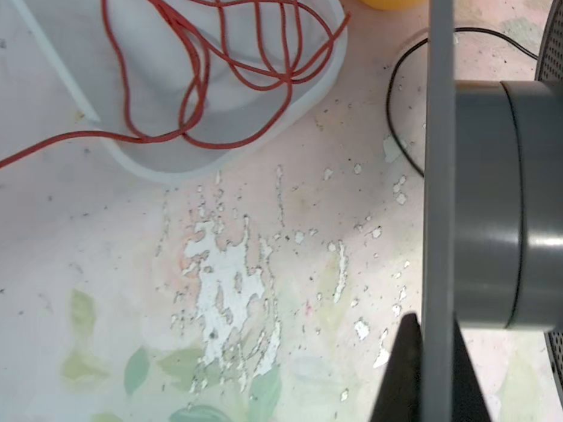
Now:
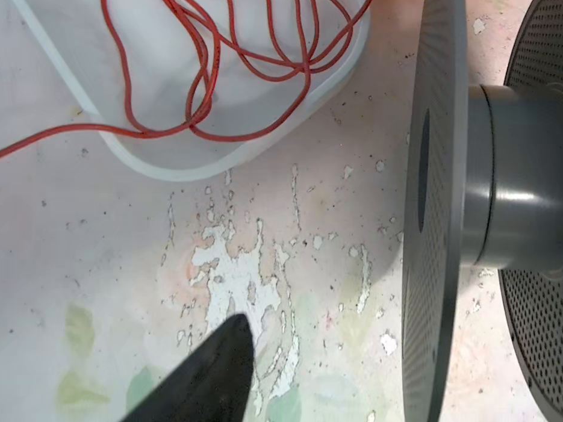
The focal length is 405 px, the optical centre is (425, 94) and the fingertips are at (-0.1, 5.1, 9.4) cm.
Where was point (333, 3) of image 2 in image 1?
[315, 18]
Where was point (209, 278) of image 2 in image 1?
[199, 268]
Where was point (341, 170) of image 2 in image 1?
[322, 171]
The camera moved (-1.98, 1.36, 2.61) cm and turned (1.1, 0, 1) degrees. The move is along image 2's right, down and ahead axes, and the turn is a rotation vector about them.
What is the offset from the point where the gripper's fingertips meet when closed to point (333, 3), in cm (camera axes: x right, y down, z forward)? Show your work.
In image 1: (315, 18)
Lens distortion: small
Without the rotation = (315, 18) rotated by (-1.1, 0, -1) degrees = (314, 28)
Disparity in y = 28 - 3 = 25 px
Pixels from centre = 28 - 94 = -66 px
Depth = (focal length * move down - pixels from centre * move ahead) / disparity = (405 * 1.36 - (-66) * 2.61) / 25 = (550.8 - (-172.26)) / 25 = 723.06 / 25 = 28.9 cm
Right of the camera ~ -6.6 cm
Down from the camera ~ -6.1 cm
Offset = (right, down, depth) - fingertips = (-6.6, -6.1, 28.9) - (-0.1, 5.1, 9.4) = (-6.5, -11.2, 19.5) cm
Between the fingers? no
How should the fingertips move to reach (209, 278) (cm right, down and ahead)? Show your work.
In image 1: (199, 268)
Lens distortion: small
Without the rotation = (199, 268) rotated by (-1.1, 0, -1) degrees = (200, 281)
Disparity in x = 200 - 209 = -9 px, too small to triangulate
Depth ~ 26.9 cm
Right of the camera ~ -14.3 cm
Down from the camera ~ 11.3 cm
Offset = (right, down, depth) - fingertips = (-14.3, 11.3, 26.9) - (-0.1, 5.1, 9.4) = (-14.2, 6.2, 17.5) cm
Between the fingers? no
